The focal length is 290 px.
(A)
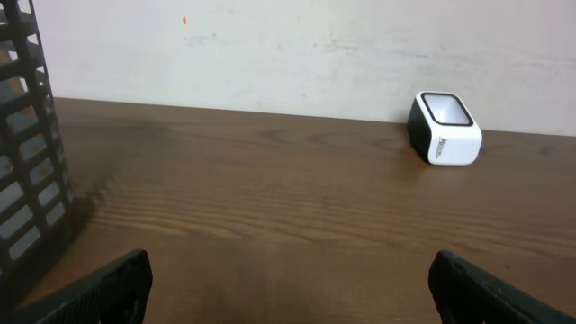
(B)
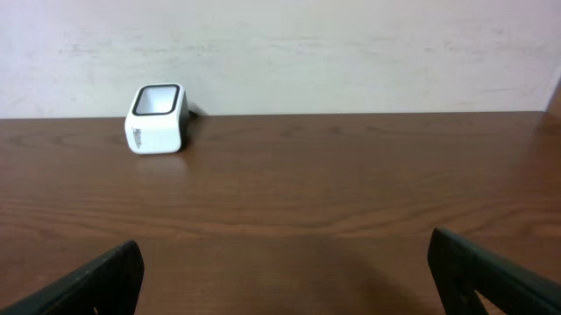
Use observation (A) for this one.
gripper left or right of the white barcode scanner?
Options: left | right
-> left
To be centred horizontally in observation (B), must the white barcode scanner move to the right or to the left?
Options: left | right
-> right
